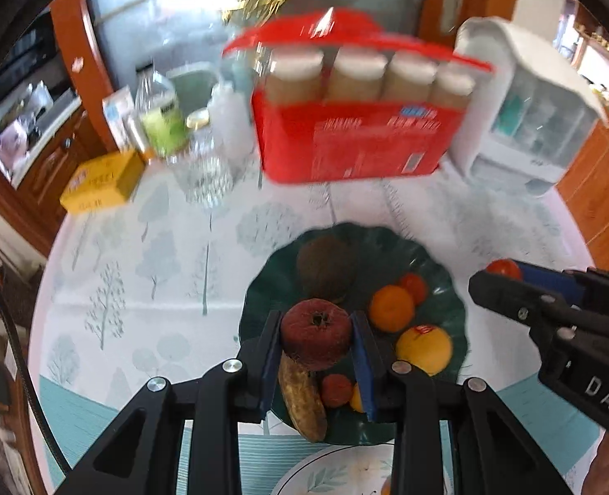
### Depth reading at point (267,199), in cm?
roughly 35.5 centimetres

### Checking: how far is point (275,47) from point (365,45), in cm?
roughly 9.1 centimetres

### quick q: point (358,68) under 30 centimetres from the cam?
yes

### Give the 3D distance separating point (358,68) and point (267,199). Report lengths in cm.
roughly 21.4 centimetres

### Report the depth value at point (257,439). Report lengths in cm.
roughly 20.0 centimetres

